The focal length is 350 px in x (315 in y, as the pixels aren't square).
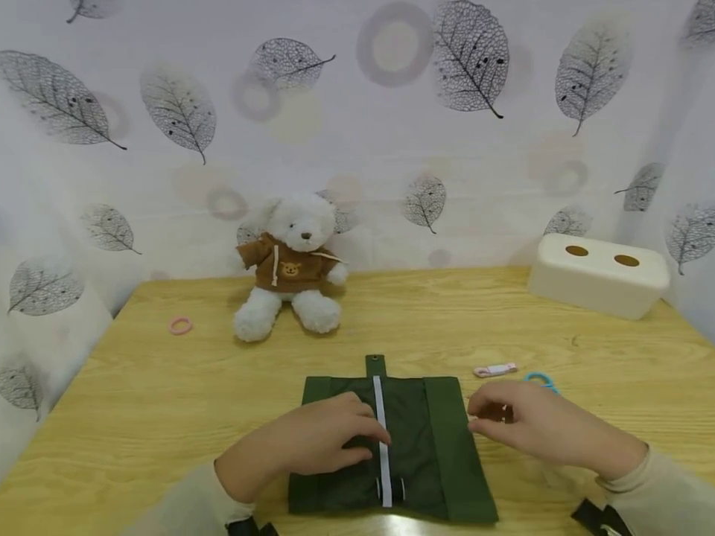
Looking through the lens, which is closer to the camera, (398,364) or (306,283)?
(398,364)

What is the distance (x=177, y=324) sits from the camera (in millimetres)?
614

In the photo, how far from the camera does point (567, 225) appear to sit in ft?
2.237

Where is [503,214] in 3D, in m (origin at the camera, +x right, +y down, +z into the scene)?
(0.260, -0.106, 0.659)

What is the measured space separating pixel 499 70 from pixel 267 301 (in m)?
0.506

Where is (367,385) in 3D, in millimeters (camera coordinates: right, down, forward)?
(13, 191, 517)

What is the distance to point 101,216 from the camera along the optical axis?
60.1cm

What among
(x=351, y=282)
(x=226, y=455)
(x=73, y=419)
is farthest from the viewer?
(x=351, y=282)

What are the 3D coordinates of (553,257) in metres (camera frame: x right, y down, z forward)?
(0.328, -0.020, 0.626)

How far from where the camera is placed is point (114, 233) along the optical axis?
0.629 metres

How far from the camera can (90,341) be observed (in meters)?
0.573

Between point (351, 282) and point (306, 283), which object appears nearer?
point (306, 283)

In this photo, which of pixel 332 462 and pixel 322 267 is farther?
pixel 322 267

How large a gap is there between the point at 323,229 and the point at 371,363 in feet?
0.833

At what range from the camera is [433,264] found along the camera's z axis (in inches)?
28.81

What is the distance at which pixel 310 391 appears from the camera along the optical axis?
1.669ft

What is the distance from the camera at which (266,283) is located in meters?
0.600

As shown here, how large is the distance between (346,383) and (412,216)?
34.8cm

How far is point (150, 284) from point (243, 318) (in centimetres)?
29.9

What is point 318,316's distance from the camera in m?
0.569

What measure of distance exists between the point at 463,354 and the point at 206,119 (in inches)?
22.27

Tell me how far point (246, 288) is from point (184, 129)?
1.119 ft

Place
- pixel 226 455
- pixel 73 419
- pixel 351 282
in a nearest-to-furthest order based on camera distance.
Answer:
pixel 226 455 < pixel 73 419 < pixel 351 282
